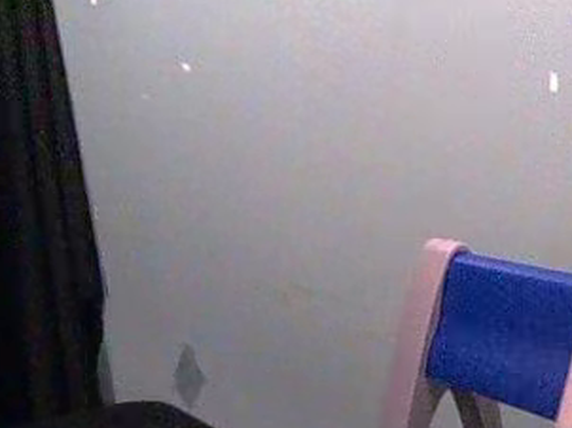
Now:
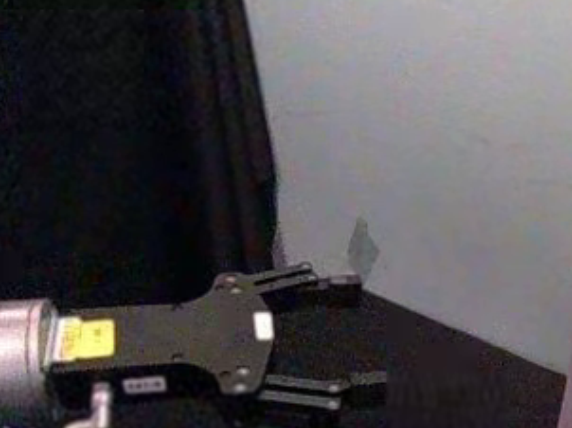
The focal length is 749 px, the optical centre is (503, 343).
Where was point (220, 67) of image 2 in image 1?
[44, 185]
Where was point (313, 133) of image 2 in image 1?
[141, 257]
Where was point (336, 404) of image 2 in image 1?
out of view
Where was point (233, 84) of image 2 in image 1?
[59, 202]
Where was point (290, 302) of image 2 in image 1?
out of view
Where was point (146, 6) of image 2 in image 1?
out of view
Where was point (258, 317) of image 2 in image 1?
out of view
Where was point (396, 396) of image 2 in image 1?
out of view
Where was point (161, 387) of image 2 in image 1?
out of view
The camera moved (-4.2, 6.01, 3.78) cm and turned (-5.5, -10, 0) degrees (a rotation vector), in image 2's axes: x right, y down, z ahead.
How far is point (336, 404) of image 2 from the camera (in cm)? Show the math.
In image 1: out of view, so can't triangulate
Depth ≈ 34.4 cm
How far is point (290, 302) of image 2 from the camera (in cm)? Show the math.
In image 1: out of view, so can't triangulate
Depth ≈ 40.3 cm
